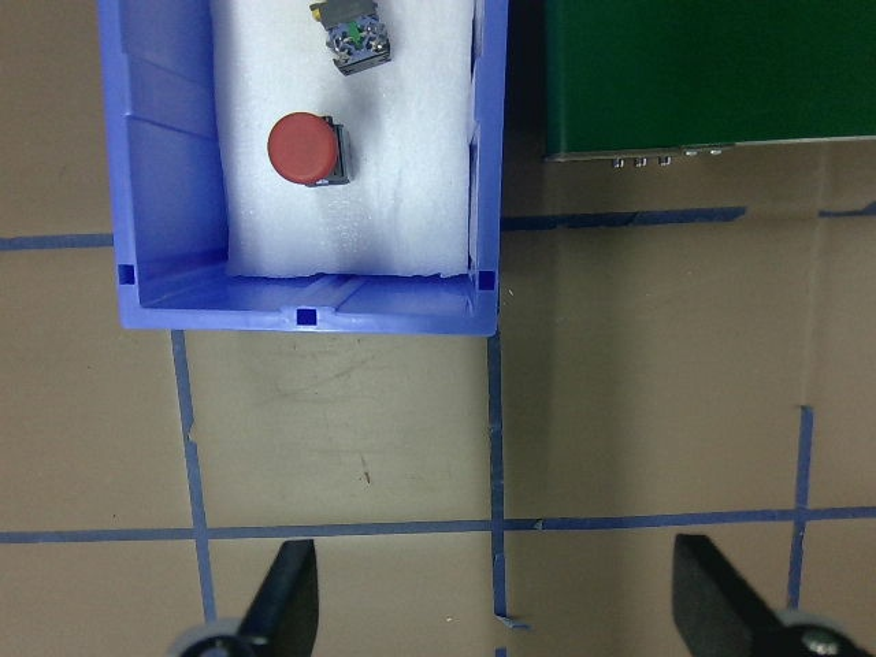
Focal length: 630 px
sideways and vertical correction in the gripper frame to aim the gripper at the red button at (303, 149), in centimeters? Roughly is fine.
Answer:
left 9 cm, up 13 cm
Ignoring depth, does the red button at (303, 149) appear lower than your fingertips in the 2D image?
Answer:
no
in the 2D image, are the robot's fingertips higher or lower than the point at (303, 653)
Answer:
higher
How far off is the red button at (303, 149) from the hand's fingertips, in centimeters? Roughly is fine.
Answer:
26 cm
